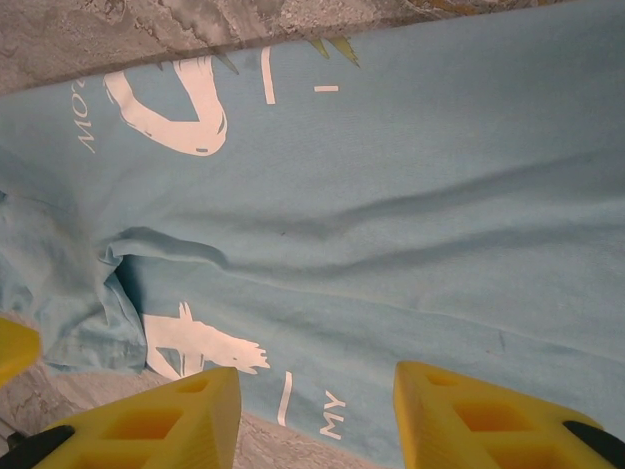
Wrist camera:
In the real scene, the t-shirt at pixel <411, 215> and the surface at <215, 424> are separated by 12.8 cm, point to point.
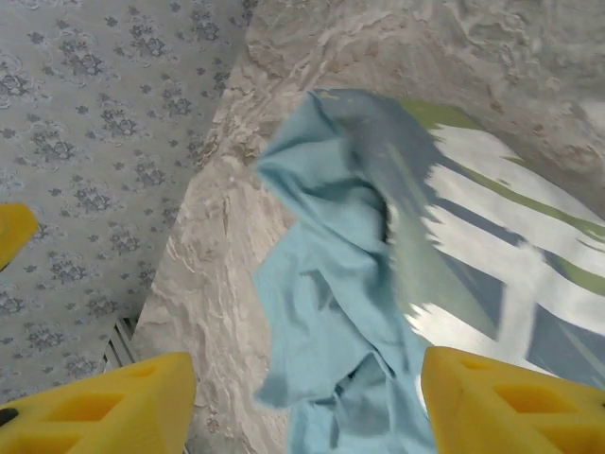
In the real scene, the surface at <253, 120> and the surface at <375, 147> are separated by 28.0 cm, point to point.
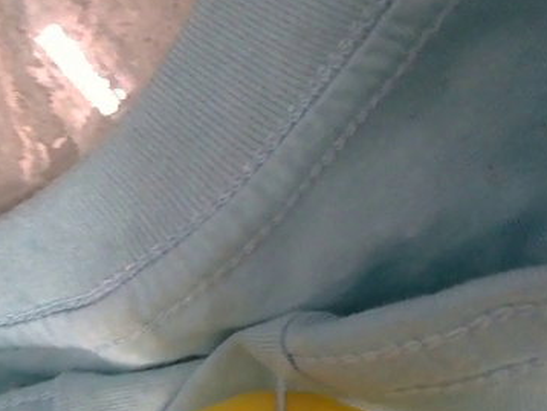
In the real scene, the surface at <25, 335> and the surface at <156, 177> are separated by 3.9 cm, point to point.
